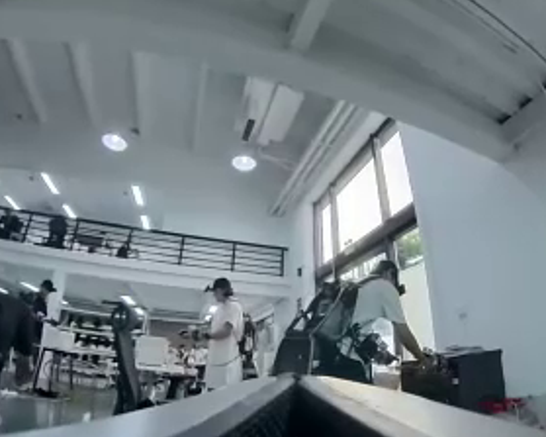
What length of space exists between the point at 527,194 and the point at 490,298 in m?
0.951

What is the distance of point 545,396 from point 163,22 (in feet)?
10.875

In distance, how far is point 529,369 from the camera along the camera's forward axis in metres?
1.653

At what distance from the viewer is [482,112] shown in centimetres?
208.4

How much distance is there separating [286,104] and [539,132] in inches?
168.90

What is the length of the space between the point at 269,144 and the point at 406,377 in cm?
564.0

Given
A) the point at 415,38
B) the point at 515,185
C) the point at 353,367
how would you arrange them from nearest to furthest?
1. the point at 353,367
2. the point at 415,38
3. the point at 515,185

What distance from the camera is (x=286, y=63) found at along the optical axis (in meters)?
1.607

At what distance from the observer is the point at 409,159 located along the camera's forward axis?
3557mm

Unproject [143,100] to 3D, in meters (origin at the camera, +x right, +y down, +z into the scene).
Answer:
(-2.893, -2.615, 6.177)

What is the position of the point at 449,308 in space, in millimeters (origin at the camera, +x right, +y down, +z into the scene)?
(1747, 896, 2589)

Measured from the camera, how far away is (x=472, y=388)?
151.4 centimetres

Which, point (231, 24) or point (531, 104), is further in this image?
point (531, 104)

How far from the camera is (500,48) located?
5.008 ft

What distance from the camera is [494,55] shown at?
1.595 m

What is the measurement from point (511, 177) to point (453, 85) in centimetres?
98.6

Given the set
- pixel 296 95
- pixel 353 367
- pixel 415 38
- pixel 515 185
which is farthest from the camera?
pixel 296 95

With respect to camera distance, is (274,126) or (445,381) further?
(274,126)

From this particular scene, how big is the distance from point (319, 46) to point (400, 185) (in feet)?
9.971

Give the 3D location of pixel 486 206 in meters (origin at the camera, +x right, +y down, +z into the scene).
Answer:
(1.961, -0.121, 2.352)

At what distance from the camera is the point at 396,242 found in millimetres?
4018

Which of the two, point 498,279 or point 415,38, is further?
point 498,279

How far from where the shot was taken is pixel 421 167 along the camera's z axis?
3.319m
